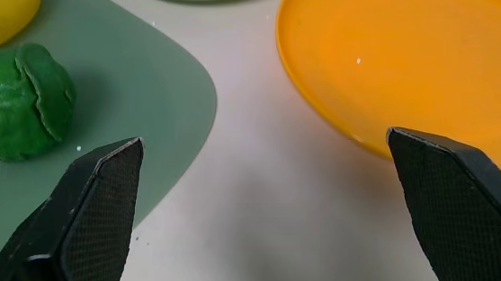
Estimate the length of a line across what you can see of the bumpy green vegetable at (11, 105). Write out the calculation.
Real size ≈ 5.3 cm
Opposite edges: (11, 48), (11, 160)
Size in the image = 160 − 48 = 112 px
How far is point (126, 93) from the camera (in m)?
0.217
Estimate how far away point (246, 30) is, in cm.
25.4
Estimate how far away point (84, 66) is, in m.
0.230
